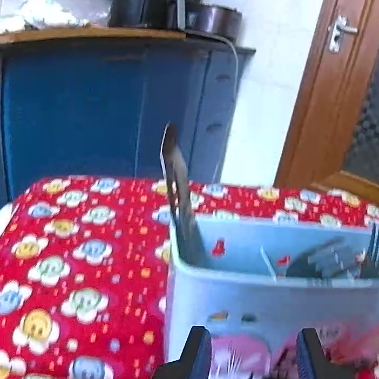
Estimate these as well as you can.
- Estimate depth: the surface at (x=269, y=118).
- That's 158.4 centimetres.
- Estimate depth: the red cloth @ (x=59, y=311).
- That's 25.9 centimetres.
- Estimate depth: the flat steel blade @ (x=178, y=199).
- That's 19.7 centimetres.
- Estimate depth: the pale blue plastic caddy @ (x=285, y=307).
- That's 17.4 centimetres.
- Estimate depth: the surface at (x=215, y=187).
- That's 50.2 centimetres.
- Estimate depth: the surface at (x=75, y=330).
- That's 24.8 centimetres.
